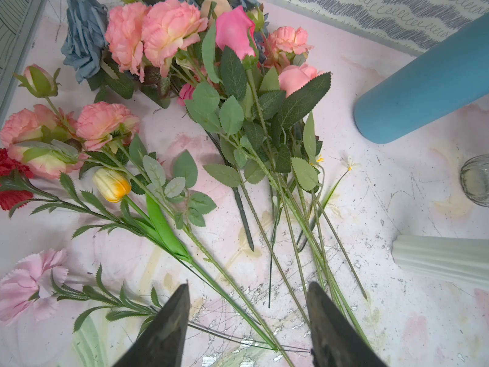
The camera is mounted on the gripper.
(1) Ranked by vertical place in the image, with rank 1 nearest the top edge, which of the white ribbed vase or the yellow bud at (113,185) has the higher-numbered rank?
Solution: the white ribbed vase
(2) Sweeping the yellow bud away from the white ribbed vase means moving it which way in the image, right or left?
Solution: left
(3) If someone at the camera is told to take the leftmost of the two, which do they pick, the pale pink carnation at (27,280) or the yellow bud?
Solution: the pale pink carnation
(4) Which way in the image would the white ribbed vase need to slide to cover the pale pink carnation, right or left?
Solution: left
